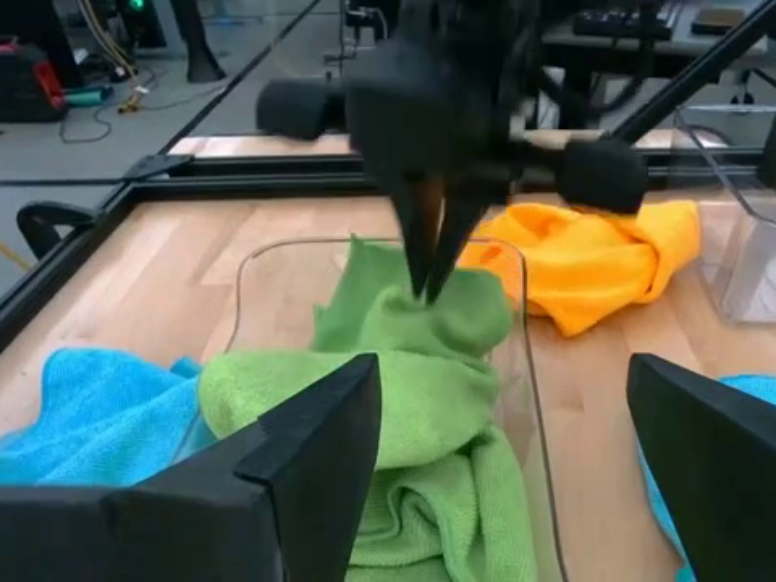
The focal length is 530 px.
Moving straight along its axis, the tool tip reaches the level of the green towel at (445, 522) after 0.08 m.
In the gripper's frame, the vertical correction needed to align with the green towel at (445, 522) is 0.12 m down.
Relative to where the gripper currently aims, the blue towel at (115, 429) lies 0.20 m to the left and 0.11 m down.
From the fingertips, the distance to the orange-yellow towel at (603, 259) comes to 0.34 m.
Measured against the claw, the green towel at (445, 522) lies left.
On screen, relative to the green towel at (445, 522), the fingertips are higher.
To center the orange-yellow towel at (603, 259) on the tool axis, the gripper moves 0.11 m to the right and 0.06 m down.
